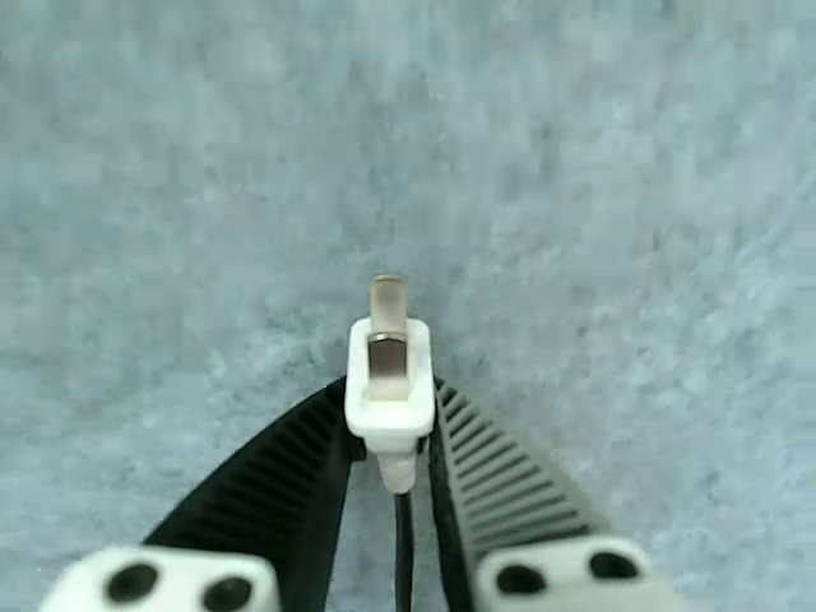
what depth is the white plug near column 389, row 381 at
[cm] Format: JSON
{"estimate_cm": 10.4}

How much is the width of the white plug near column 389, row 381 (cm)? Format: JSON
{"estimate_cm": 1.6}

